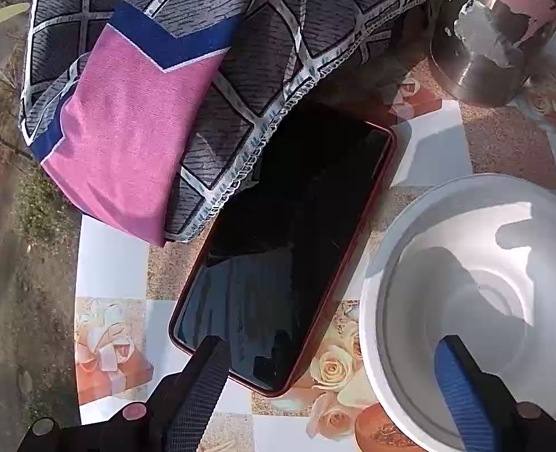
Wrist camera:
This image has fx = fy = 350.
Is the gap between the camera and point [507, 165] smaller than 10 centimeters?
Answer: No
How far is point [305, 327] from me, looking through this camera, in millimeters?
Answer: 165 millimeters
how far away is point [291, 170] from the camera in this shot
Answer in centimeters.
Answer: 18.9 centimeters
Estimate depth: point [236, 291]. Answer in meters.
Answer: 0.177 meters
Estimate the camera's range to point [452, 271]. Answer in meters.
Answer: 0.164 meters
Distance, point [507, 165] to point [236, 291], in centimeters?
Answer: 17.6 centimeters
